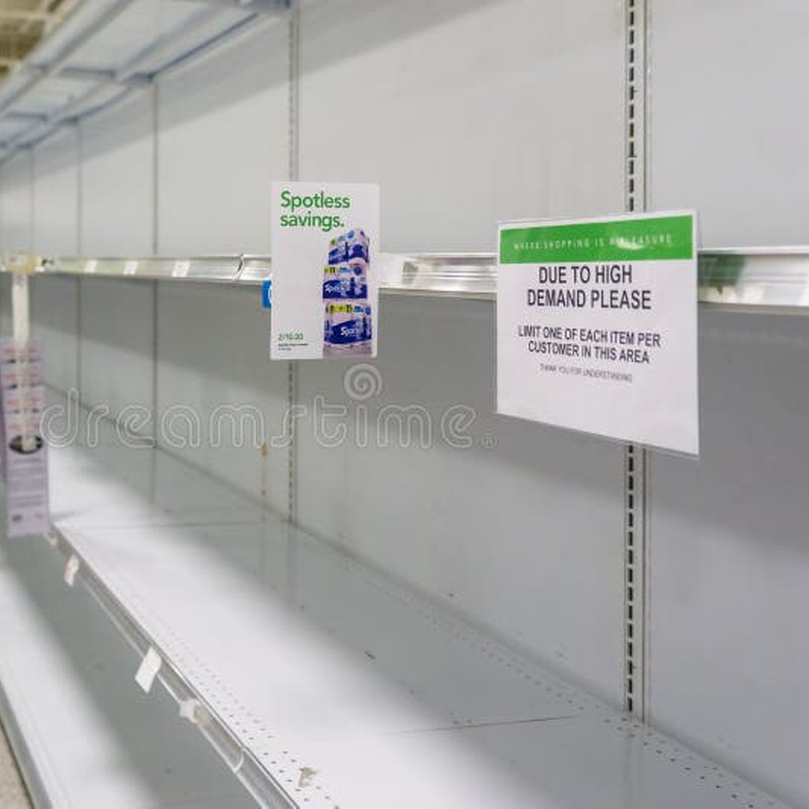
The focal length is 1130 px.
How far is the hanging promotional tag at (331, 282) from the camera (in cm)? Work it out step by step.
Endpoints: (325, 182), (323, 358)
True span ≈ 27.3 cm
Span in the image = √((325 - 323)² + (358 - 182)²) = 176 px
Distance = focal length · true span / span in the image = 1130 · 27.3 / 176 = 175.3 cm
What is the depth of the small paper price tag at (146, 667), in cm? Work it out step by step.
Endpoints: (156, 651), (140, 688)
True span ≈ 7.6 cm
Span in the image = √((156 - 140)² + (688 - 651)²) = 40 px
Distance = focal length · true span / span in the image = 1130 · 7.6 / 40 = 214.7 cm
